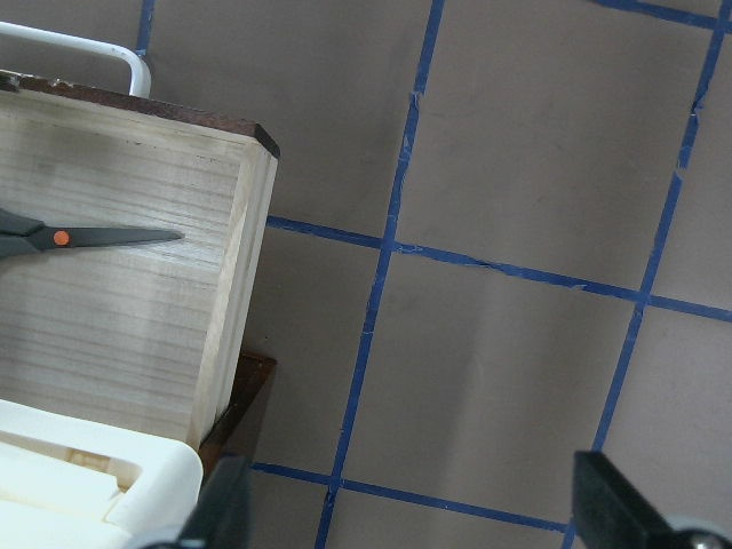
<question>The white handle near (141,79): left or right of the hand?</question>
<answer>left</answer>
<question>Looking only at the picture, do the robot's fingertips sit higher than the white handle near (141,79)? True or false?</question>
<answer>False.</answer>
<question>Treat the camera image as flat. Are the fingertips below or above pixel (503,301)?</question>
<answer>Below.</answer>
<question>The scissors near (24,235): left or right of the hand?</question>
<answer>left</answer>
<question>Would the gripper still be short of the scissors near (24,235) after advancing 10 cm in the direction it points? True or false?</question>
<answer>True.</answer>
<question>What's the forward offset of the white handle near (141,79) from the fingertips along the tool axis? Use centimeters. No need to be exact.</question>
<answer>19</answer>
